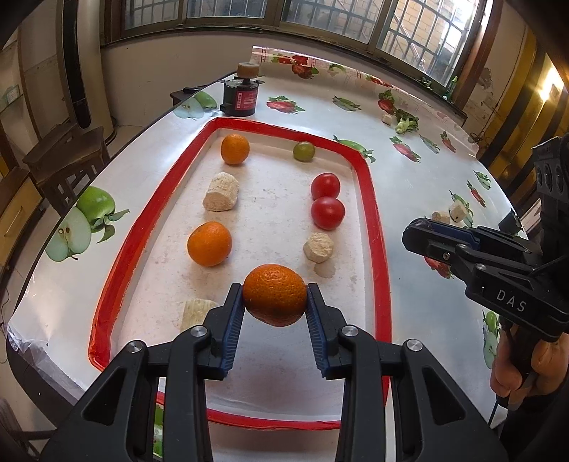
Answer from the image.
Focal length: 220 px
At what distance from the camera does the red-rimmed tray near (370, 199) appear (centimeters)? Somewhere near 22.3 centimeters.
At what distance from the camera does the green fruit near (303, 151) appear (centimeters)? Somewhere near 25.8 centimeters.
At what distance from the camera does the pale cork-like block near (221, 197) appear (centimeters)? Somewhere near 18.6 centimeters.
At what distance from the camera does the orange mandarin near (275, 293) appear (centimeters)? Somewhere near 10.5 centimeters.
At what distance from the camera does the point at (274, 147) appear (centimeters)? Somewhere near 27.8 centimeters.
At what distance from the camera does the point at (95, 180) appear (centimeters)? Somewhere near 17.2 centimeters.
